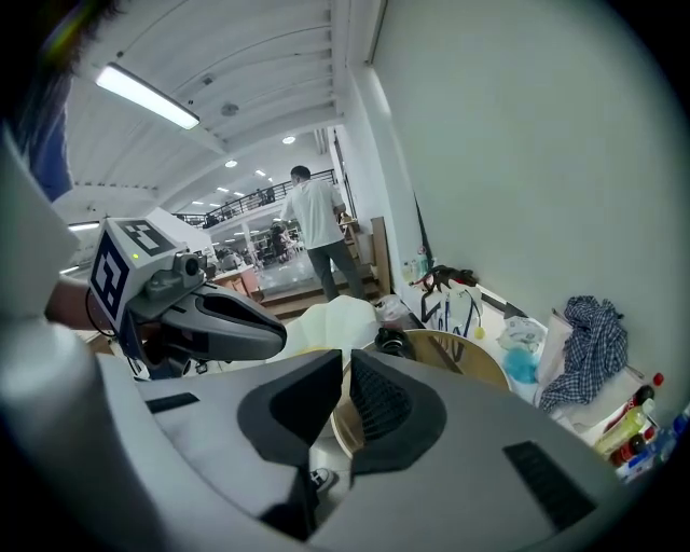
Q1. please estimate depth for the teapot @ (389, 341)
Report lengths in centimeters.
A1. It's 45.7 cm away.

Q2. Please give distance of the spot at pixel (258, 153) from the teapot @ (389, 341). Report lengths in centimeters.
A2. approx 770.1 cm

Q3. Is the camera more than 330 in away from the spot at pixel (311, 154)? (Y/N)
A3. N

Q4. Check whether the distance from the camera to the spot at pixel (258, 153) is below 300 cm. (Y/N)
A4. N

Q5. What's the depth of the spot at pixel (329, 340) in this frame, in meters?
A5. Estimated at 1.155 m.

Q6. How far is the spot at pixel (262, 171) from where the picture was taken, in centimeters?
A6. Depth: 543.6 cm.

